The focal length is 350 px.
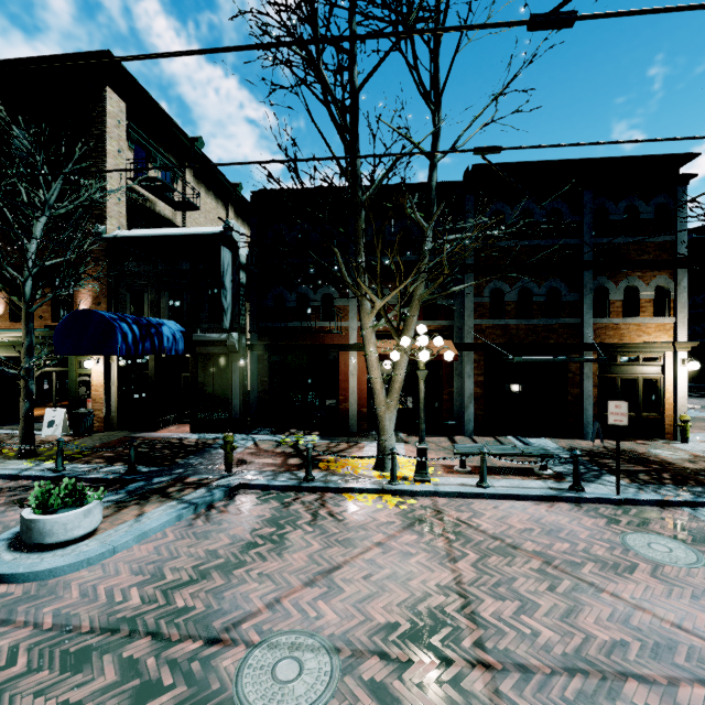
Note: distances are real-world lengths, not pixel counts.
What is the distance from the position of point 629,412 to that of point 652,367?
1.77 m

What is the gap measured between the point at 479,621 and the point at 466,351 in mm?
9590

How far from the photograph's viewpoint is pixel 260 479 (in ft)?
27.5

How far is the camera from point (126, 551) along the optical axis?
18.5 ft

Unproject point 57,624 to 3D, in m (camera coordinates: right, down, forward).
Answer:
(-3.45, 3.18, 4.13)

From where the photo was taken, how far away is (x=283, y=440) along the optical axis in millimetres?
12172

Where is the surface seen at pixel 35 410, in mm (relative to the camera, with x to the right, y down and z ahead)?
(-16425, 2999, 18281)

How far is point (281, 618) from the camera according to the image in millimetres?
4219

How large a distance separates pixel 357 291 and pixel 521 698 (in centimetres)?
720

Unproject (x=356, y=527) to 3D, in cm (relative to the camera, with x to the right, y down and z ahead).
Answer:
(7, 318, 643)

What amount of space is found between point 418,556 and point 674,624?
307cm

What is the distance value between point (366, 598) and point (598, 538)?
431cm

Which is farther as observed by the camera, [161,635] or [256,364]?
[256,364]

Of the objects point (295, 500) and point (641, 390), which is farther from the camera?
point (641, 390)

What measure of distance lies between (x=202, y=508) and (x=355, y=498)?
3156 mm

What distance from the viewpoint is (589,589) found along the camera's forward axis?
473 cm

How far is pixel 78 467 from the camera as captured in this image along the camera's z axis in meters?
9.30

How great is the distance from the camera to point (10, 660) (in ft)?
12.0

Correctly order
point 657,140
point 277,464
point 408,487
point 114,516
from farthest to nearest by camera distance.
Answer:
point 277,464
point 408,487
point 114,516
point 657,140

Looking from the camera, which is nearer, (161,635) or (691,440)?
(161,635)

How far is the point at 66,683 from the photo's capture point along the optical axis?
3391 mm

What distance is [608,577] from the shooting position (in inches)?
196

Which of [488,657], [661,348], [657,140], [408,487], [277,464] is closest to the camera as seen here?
[657,140]
